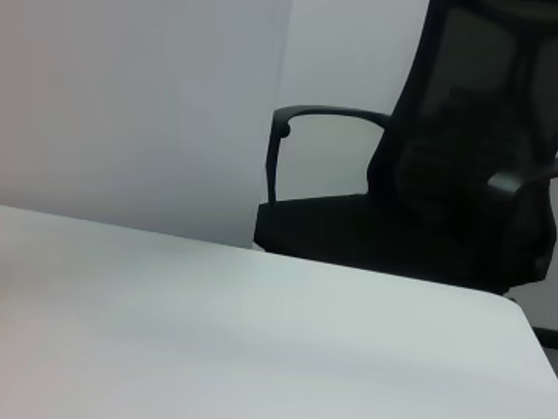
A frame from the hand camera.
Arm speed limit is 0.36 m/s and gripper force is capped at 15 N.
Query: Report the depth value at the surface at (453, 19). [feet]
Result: 7.6
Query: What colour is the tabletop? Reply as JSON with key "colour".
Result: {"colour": "white"}
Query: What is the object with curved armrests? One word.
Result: Chair
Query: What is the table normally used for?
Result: It is used for working at or putting things on.
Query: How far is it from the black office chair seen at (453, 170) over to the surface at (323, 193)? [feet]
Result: 2.1
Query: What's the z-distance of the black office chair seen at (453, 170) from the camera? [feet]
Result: 7.4
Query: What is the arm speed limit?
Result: 0.36 m/s
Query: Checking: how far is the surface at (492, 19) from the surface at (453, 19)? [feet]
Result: 0.3
